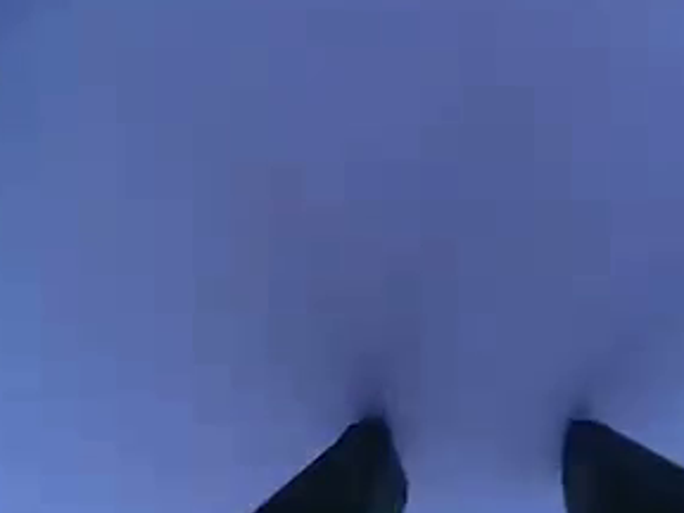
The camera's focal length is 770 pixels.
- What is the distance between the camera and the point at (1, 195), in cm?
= 9.9
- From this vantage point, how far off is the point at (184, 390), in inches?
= 4.2
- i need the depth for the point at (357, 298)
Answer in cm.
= 10.0
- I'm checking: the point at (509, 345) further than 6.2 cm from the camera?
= Yep.
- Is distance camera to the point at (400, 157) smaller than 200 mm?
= Yep.
